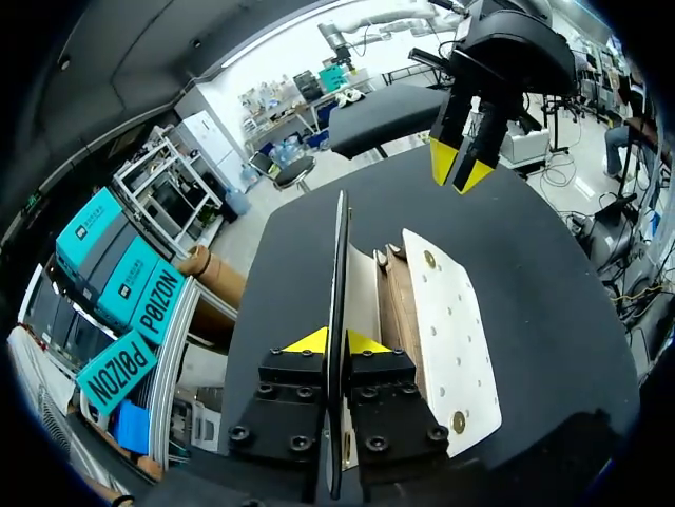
What distance separates the spot at 147,207 from the camera? Answer in meters.
=> 2.00
What's the range from the camera to the spot at 177,185? Answer in meters.
=> 2.58
quick q: the spot at 362,135 under 0.39 m from the cam?
=> No.
